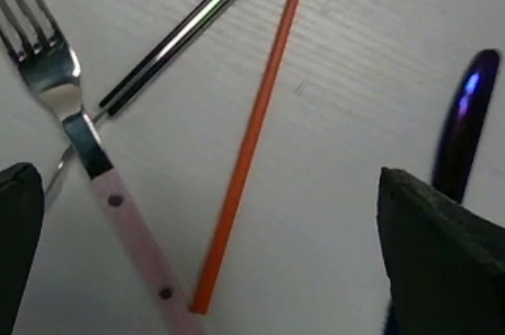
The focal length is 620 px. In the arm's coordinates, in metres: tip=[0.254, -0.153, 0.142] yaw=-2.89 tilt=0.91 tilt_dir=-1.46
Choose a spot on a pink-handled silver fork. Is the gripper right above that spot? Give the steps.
Pink-handled silver fork: pixel (94, 177)
Spot straight below the gripper: (167, 133)
Error right in the picture ≈ -0.033 m
Error up in the picture ≈ -0.019 m
Picture right, in the arm's axes = (cos(yaw), sin(yaw)) = (cos(-2.89), sin(-2.89)) = (-0.969, -0.249)
Picture up, in the arm's axes = (-sin(yaw), cos(yaw)) = (0.249, -0.969)
Move = error right * picture right + error up * picture up = -0.033 * (-0.969, -0.249) + (-0.019) * (0.249, -0.969) = (0.027, 0.027) m
Goal = tip + move = (0.254, -0.153) + (0.027, 0.027) = (0.281, -0.126) m
Distance to move = sqrt(0.027^2 + 0.027^2) = 0.038 m
Lined up (within 0.02 m)? 0.038 >= 0.02, so no
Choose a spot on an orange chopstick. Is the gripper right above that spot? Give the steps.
Orange chopstick: pixel (256, 113)
Spot straight below the gripper: (167, 133)
Error right in the picture ≈ 0.040 m
Error up in the picture ≈ 0.009 m
Picture right, in the arm's axes = (cos(yaw), sin(yaw)) = (cos(-2.89), sin(-2.89)) = (-0.969, -0.249)
Picture up, in the arm's axes = (-sin(yaw), cos(yaw)) = (0.249, -0.969)
Move = error right * picture right + error up * picture up = 0.040 * (-0.969, -0.249) + 0.009 * (0.249, -0.969) = (-0.037, -0.019) m
Goal = tip + move = (0.254, -0.153) + (-0.037, -0.019) = (0.217, -0.172) m
Distance to move = sqrt((-0.037)^2 + (-0.019)^2) = 0.042 m
Lined up (within 0.02 m)? 0.042 >= 0.02, so no
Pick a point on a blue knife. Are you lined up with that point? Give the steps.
Blue knife: pixel (457, 132)
Spot straight below the gripper: (167, 133)
Error right in the picture ≈ 0.136 m
Error up in the picture ≈ 0.000 m
Picture right, in the arm's axes = (cos(yaw), sin(yaw)) = (cos(-2.89), sin(-2.89)) = (-0.969, -0.249)
Picture up, in the arm's axes = (-sin(yaw), cos(yaw)) = (0.249, -0.969)
Move = error right * picture right + error up * picture up = 0.136 * (-0.969, -0.249) + 0.000 * (0.249, -0.969) = (-0.132, -0.034) m
Goal = tip + move = (0.254, -0.153) + (-0.132, -0.034) = (0.122, -0.187) m
Distance to move = sqrt((-0.132)^2 + (-0.034)^2) = 0.136 m
Lined up (within 0.02 m)? 0.136 >= 0.02, so no
